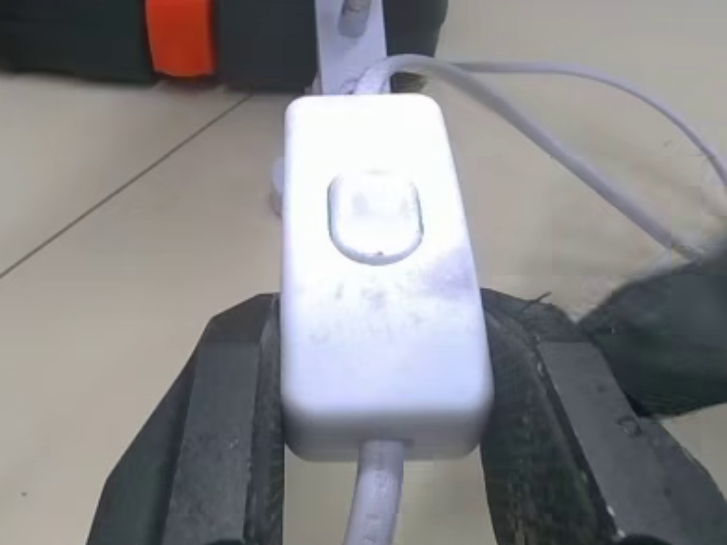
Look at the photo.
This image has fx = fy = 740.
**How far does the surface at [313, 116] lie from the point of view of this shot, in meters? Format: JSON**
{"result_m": 0.106}

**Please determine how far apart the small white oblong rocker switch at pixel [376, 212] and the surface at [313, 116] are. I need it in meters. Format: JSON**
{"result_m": 0.022}

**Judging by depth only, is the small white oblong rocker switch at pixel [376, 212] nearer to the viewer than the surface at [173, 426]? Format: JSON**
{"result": false}

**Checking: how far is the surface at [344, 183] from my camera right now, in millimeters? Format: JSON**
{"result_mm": 95}

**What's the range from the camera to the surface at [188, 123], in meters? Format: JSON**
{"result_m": 0.335}

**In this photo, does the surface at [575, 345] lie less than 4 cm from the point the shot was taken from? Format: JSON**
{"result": false}

